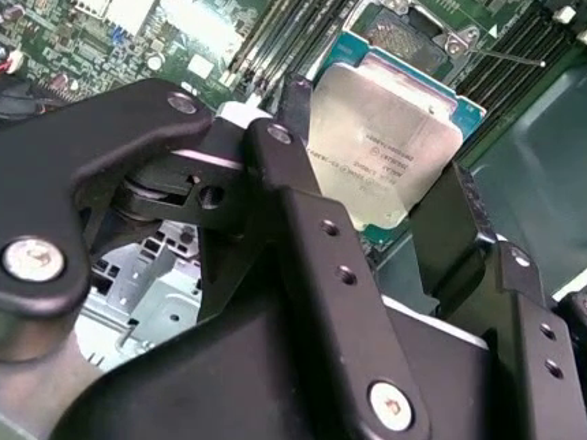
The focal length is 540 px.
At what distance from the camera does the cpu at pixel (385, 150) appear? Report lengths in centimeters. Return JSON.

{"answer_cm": 14.9}

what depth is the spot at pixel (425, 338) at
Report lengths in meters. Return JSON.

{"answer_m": 0.090}

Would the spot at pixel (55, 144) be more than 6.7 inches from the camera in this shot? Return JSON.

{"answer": false}

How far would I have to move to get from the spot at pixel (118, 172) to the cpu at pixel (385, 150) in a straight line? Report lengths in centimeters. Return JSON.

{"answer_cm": 8.1}

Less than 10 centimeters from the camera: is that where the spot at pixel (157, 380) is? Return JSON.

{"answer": true}

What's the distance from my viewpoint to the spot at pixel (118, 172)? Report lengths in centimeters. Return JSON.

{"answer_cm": 9.0}

